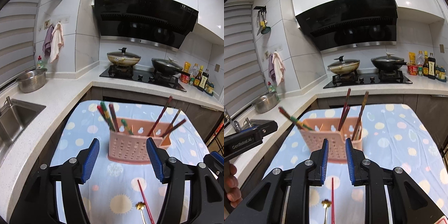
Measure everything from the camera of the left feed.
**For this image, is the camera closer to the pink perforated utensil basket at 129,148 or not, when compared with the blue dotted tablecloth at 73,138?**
yes

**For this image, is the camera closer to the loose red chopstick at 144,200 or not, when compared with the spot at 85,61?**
yes

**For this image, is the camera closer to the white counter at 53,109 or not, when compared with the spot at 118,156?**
no

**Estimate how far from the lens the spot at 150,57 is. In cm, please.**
About 105.9 cm.

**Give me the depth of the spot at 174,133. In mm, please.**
Somewhere near 444 mm.

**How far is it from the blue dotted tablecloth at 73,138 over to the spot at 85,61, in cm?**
My estimate is 73.3 cm.

